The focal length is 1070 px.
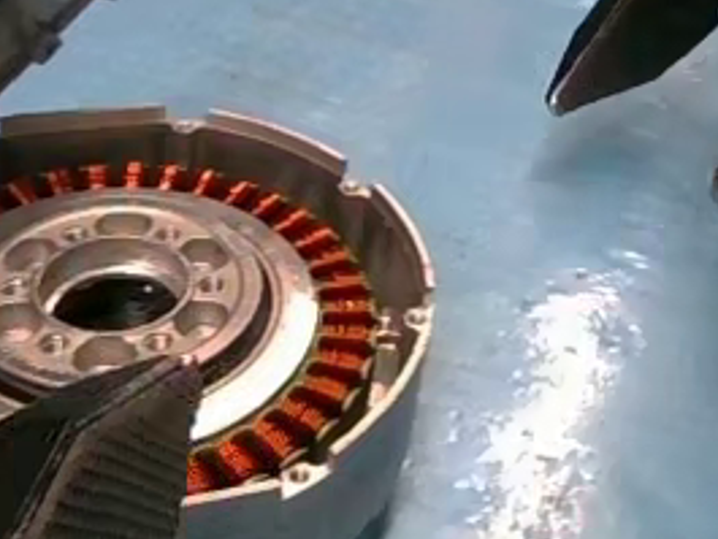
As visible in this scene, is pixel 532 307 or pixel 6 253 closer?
pixel 6 253

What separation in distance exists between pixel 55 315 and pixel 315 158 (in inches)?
2.03

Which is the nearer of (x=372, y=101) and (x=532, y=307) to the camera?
(x=532, y=307)

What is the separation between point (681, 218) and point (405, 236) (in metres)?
0.090

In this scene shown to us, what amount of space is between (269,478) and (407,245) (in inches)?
1.86

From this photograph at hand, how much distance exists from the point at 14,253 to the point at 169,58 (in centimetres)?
11.2

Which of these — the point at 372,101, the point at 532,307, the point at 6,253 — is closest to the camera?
the point at 6,253

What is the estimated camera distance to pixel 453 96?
0.268 meters

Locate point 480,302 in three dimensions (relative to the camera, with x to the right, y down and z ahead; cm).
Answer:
(2.4, 0.7, 20.9)

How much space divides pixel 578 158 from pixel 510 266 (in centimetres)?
4.6

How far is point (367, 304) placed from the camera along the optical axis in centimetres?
17.0

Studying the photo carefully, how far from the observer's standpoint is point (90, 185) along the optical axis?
187mm

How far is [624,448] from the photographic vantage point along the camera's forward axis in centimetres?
18.4

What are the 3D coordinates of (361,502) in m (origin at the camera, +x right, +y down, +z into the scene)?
(0.001, 0.032, 0.147)

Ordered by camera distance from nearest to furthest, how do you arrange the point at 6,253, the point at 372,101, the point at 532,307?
the point at 6,253, the point at 532,307, the point at 372,101

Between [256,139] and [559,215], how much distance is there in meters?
0.076

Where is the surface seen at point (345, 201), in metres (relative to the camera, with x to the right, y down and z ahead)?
(-0.002, -0.011, 0.185)

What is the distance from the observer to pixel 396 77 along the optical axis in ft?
0.895

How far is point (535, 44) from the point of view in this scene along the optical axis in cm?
29.4

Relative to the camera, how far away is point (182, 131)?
0.635 feet

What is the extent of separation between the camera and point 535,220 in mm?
231

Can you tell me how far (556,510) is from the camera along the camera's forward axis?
173 millimetres
